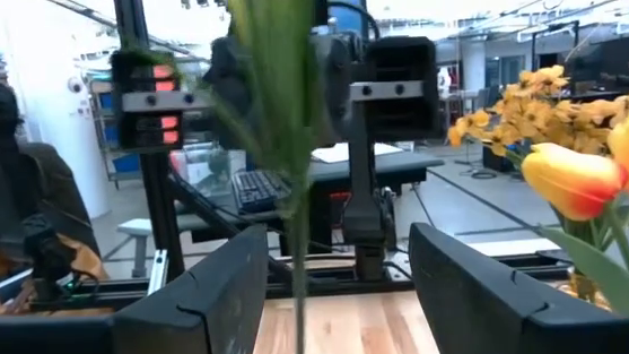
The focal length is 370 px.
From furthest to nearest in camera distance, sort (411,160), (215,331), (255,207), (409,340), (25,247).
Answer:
(411,160), (255,207), (25,247), (409,340), (215,331)

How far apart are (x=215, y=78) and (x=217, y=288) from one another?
0.142 metres

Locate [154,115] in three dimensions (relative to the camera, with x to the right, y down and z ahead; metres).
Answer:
(-0.088, -0.033, 0.198)

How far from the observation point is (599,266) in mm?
189

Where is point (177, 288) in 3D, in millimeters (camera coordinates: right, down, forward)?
(-25, 20, 66)

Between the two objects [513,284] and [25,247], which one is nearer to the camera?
[513,284]

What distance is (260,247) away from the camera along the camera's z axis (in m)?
0.092

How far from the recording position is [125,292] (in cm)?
68.4

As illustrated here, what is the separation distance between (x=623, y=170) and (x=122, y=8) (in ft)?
2.221

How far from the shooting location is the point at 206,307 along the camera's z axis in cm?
6.0

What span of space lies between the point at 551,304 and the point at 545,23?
5.737m

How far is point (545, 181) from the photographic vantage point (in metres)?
0.191

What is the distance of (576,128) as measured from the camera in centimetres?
38.3

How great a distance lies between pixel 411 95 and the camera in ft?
0.718

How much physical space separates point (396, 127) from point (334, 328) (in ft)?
1.386

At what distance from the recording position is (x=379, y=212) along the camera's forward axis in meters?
0.613

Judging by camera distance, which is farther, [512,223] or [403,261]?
[512,223]

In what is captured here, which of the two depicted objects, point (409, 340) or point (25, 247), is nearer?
point (409, 340)

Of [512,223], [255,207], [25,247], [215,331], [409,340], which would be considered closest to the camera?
[215,331]

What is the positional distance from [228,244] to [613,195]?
18.3 centimetres

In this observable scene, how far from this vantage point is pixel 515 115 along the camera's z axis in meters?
0.398

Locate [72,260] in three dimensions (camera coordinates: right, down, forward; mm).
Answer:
(-481, 166, 707)

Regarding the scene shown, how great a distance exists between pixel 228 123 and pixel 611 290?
0.695 feet
